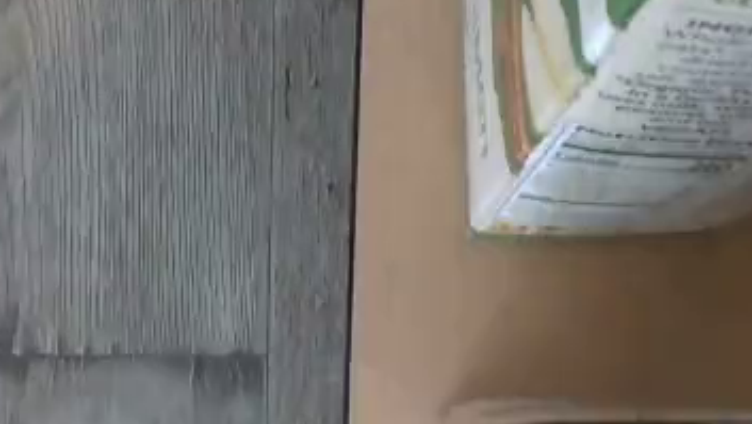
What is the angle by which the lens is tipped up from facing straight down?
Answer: 10 degrees
